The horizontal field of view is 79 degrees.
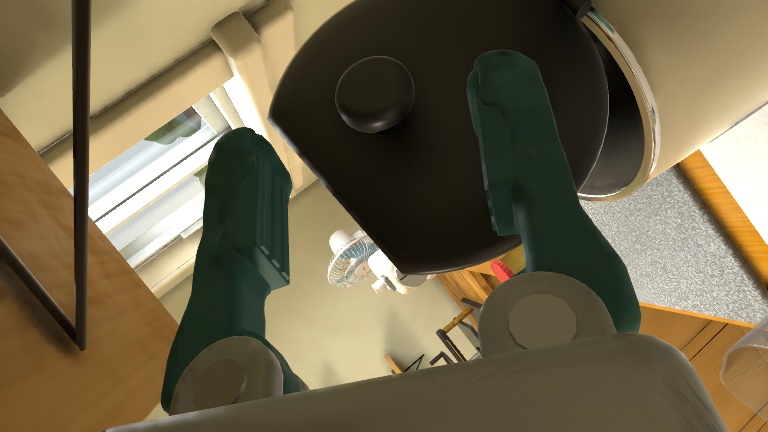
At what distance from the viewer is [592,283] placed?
6.8 cm

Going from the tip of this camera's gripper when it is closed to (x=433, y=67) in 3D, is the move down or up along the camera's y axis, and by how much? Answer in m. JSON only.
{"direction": "up", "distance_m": 0.027}

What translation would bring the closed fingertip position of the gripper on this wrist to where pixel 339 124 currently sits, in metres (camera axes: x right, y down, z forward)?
(-0.012, -0.009, 0.038)

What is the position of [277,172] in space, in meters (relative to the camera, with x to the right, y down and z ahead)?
(-0.027, -0.011, 0.120)

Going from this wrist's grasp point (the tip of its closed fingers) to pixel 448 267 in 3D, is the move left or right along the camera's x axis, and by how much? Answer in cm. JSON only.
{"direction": "right", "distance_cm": 2.2}

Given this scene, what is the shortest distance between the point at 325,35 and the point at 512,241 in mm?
106

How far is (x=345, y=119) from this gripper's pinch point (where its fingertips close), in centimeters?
2.0

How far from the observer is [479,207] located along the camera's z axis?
136 mm

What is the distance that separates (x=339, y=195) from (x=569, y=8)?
10.0 centimetres

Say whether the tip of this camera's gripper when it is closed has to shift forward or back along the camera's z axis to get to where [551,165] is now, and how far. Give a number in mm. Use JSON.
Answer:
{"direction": "back", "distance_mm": 36}

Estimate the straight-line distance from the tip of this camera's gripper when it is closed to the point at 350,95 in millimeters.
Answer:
21

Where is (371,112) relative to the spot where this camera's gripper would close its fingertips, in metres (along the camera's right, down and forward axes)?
(0.000, -0.007, 0.012)

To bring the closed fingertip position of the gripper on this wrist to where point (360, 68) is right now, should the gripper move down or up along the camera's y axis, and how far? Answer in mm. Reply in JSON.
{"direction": "up", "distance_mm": 22}

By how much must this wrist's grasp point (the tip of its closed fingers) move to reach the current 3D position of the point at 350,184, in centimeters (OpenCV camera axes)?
(-0.8, 1.2, 3.1)

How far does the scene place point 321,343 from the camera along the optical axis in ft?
6.971

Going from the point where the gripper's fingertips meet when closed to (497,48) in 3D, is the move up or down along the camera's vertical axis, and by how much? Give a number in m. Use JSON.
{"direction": "up", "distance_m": 0.032}

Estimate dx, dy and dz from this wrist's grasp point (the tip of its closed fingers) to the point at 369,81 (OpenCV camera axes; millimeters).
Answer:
(-1, -17, 16)

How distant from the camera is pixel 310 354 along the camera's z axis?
6.938 feet

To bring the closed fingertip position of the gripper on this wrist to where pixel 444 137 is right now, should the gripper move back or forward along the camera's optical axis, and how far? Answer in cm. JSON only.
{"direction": "forward", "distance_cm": 2.4}

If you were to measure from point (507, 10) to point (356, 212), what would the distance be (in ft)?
0.279
